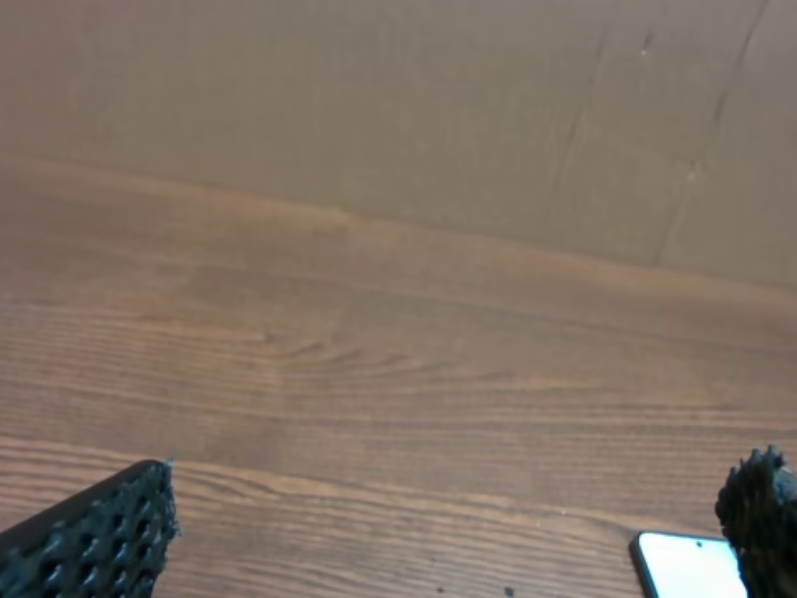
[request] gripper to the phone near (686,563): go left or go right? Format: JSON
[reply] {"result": "right"}
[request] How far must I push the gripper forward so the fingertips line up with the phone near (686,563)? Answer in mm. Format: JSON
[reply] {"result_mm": 124}
